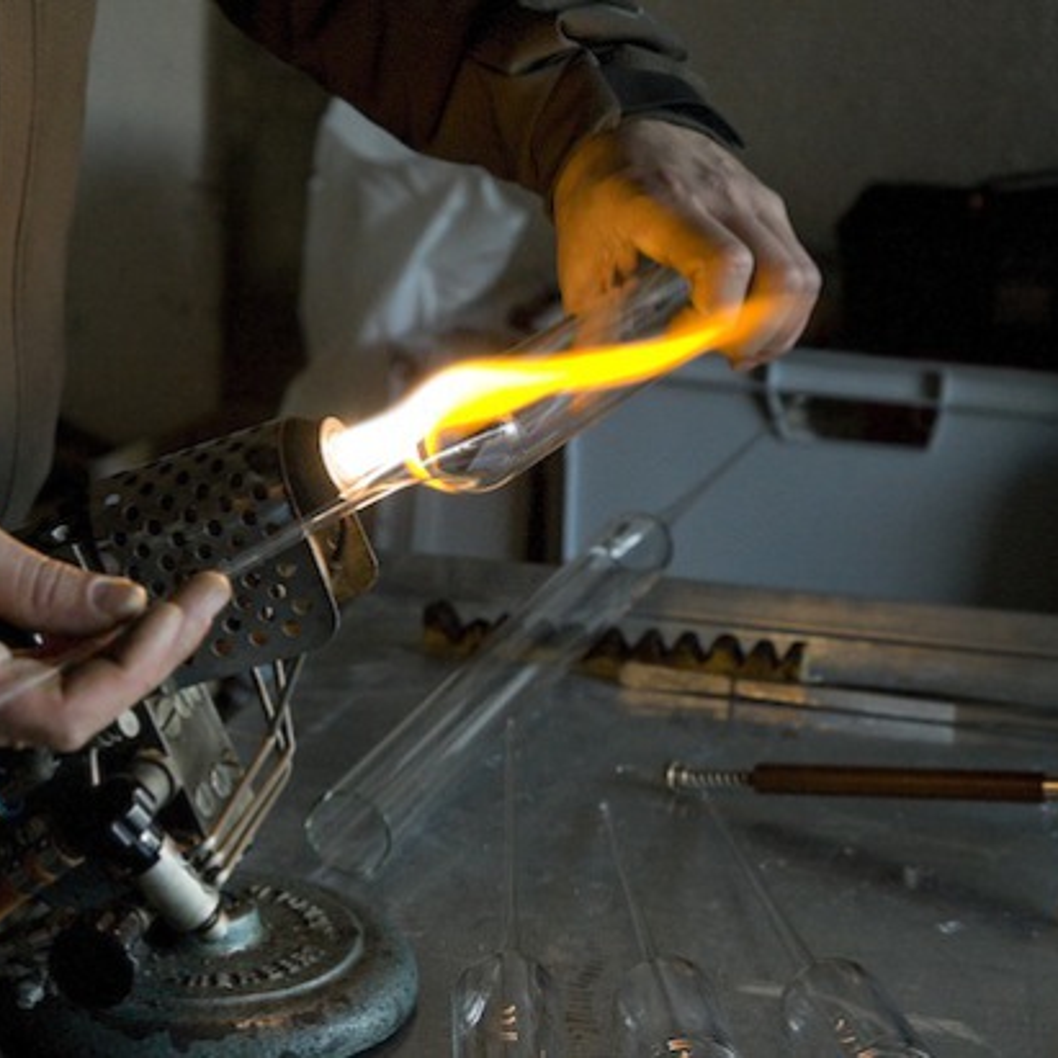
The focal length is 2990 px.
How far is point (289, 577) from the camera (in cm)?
95.2
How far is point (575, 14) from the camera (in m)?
1.220
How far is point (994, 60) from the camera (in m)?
1.648
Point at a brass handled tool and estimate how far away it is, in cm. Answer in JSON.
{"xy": [886, 783], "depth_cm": 120.1}
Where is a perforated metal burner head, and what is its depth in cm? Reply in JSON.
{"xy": [225, 534], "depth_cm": 94.7}
